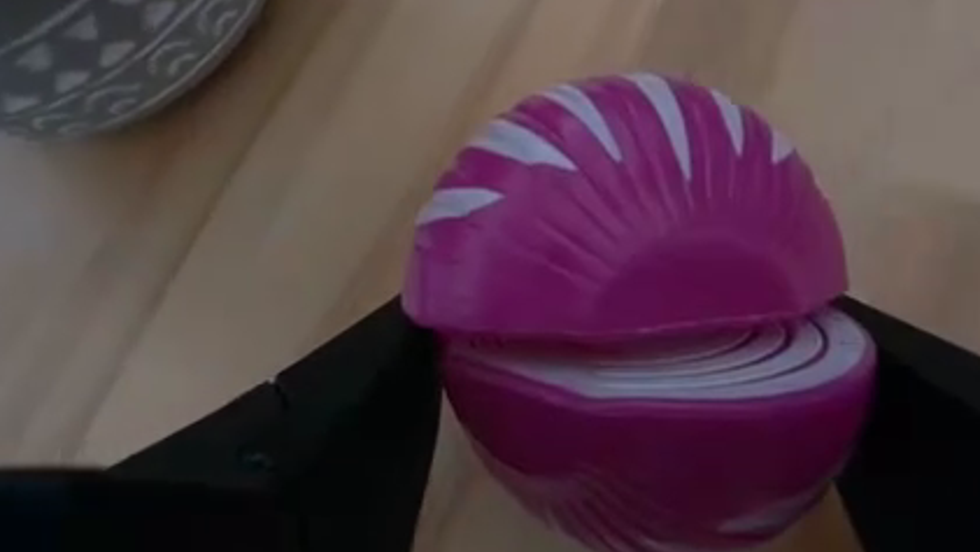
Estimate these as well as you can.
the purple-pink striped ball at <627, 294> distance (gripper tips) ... 0.03 m.
